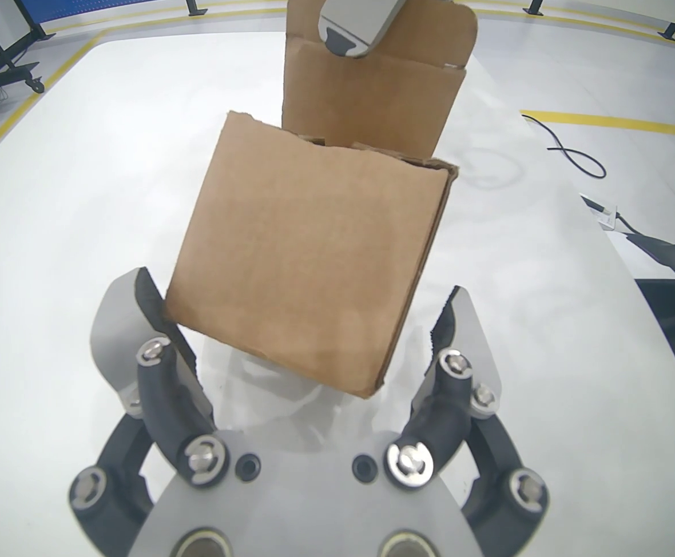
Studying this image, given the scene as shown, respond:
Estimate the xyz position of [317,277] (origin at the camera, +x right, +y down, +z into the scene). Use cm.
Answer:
(-0.7, 0.0, 9.6)

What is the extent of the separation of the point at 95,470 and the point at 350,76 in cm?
16.1

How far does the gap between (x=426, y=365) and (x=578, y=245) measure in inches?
6.73

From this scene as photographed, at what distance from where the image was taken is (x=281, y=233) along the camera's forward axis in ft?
0.315

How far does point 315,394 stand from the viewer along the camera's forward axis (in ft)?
0.501

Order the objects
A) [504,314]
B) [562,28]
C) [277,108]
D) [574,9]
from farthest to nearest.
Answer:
1. [574,9]
2. [562,28]
3. [277,108]
4. [504,314]

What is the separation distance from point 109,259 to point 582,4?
4.039m

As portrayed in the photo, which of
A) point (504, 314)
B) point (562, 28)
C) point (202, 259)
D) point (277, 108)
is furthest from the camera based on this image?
point (562, 28)

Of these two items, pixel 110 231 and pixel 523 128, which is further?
pixel 523 128

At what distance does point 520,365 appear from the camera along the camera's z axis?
0.563 feet

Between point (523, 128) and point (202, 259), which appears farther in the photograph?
point (523, 128)

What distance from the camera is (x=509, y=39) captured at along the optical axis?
1.924 meters

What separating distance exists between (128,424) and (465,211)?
25.3 cm

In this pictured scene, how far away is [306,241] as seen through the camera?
0.096 metres

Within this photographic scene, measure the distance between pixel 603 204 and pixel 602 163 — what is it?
29.2cm

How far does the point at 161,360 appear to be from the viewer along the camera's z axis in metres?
0.068

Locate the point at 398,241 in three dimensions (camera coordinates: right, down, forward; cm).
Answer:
(2.1, -1.3, 9.6)

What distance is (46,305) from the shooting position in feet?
0.522

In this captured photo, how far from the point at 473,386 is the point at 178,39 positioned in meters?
0.578

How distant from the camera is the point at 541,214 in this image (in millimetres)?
241

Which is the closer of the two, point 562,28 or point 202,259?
point 202,259

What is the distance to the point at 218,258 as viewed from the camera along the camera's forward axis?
95mm

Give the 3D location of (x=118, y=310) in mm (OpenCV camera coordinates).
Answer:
(-65, 10, 74)
